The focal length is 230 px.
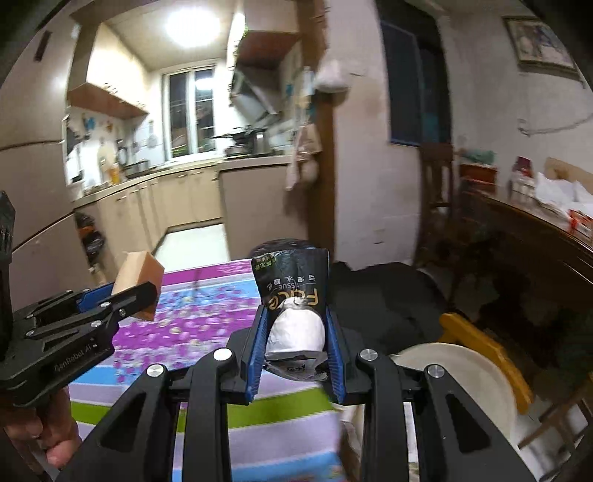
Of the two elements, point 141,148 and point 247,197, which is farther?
point 141,148

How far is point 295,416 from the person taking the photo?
25.5 cm

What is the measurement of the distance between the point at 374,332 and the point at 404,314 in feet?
0.679

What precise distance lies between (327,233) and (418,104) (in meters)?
1.147

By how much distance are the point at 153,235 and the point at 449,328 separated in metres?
2.450

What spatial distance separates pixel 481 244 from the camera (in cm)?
107.0

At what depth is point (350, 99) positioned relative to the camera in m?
0.947

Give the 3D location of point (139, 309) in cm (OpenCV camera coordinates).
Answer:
(-11.4, 4.0, 13.5)

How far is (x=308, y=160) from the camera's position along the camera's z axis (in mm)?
1097

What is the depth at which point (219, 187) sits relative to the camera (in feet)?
4.034

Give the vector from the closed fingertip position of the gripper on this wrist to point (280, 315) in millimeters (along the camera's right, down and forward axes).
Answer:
(-9, -5, -16)

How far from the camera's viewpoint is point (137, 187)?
64.45 inches

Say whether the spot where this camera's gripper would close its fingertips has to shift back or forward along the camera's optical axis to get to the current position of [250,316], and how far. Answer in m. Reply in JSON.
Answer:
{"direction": "forward", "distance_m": 0.322}

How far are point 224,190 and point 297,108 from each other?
75.8cm

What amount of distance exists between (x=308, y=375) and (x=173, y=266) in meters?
1.990

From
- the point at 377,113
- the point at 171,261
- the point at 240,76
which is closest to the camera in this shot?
the point at 377,113

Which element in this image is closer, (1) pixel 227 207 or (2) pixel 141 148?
(1) pixel 227 207

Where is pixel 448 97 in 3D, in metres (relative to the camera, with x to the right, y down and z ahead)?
(1.275, -1.298, 1.234)

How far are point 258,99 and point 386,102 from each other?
1.185 metres

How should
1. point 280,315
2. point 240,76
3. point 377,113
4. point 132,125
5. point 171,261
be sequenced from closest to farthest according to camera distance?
point 280,315
point 377,113
point 240,76
point 171,261
point 132,125

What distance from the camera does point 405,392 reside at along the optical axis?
0.063 meters

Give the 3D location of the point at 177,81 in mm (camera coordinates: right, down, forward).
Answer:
(-1660, -2435, 2200)

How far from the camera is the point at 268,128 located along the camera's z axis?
2.086 metres

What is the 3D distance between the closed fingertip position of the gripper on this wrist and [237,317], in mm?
353

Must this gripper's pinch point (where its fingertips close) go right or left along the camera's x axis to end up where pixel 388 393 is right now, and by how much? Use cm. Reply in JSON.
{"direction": "right", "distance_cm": 2.8}

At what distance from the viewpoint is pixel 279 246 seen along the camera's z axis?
51.37 inches
